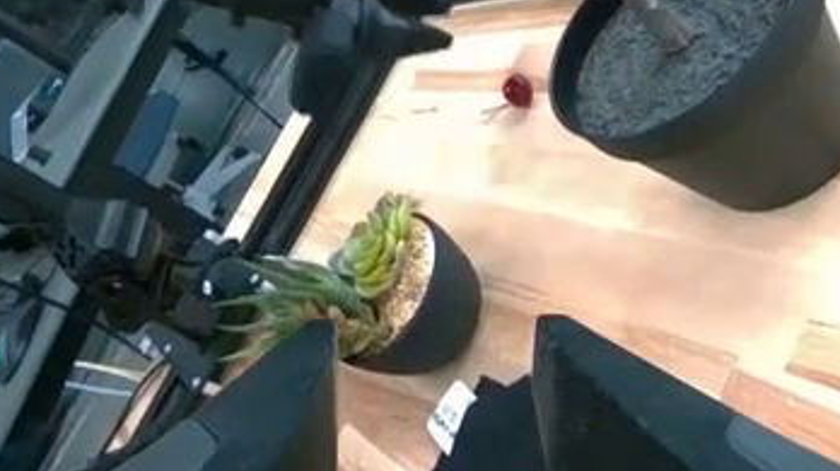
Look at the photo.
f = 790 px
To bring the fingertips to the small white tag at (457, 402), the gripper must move 0.038 m to the right, 0.208 m down and 0.294 m forward.
